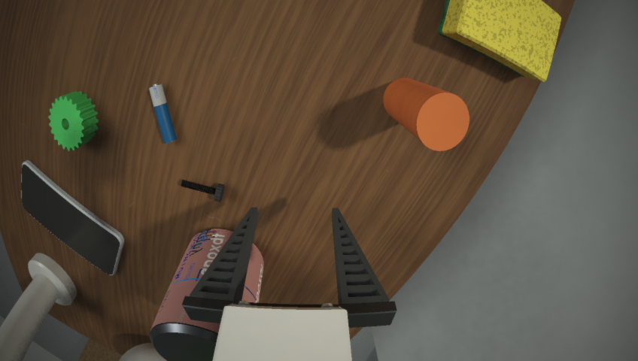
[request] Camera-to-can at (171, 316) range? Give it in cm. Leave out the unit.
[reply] 14.6
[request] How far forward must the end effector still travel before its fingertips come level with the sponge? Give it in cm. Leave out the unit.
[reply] 3.1
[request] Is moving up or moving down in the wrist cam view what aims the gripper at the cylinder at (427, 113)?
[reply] up
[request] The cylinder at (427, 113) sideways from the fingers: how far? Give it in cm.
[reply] 7.1 to the right
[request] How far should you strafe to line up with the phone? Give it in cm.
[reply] 25.2 to the left
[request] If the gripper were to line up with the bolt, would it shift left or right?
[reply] left
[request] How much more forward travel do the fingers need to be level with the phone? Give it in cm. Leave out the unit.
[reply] 2.7
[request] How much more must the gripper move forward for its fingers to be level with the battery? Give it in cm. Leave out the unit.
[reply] 3.9
